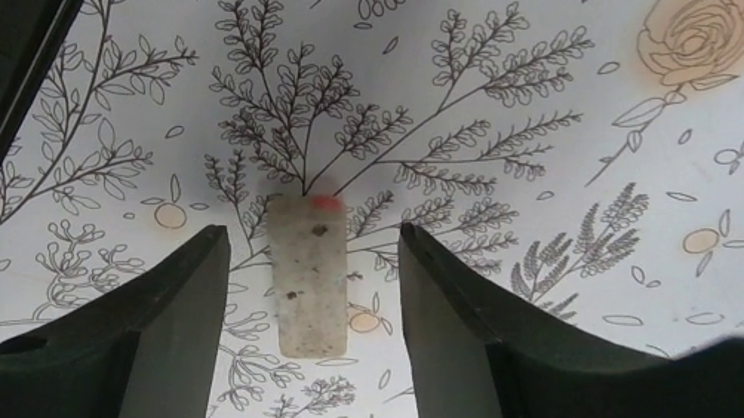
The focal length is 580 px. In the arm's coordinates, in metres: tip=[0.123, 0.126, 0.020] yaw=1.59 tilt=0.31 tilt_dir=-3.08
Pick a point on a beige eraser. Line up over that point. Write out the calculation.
Beige eraser: pixel (307, 274)
Going straight down, the gripper lands at: (312, 235)
Offset right in the image ≈ -0.001 m
Offset up in the image ≈ -0.014 m
Image right, in the arm's axes = (cos(yaw), sin(yaw)) = (cos(1.59), sin(1.59)) = (-0.019, 1.000)
Image up, in the arm's axes = (-sin(yaw), cos(yaw)) = (-1.000, -0.019)
Move = offset right · image right + offset up · image up = -0.001 · (-0.019, 1.000) + (-0.014) · (-1.000, -0.019) = (0.014, -0.001) m
Target = tip + move = (0.123, 0.126) + (0.014, -0.001) = (0.137, 0.125) m
Length of the move = √(0.014² + (-0.001)²) = 0.014 m
Lined up already (within 0.02 m)? 0.014 < 0.02, so yes
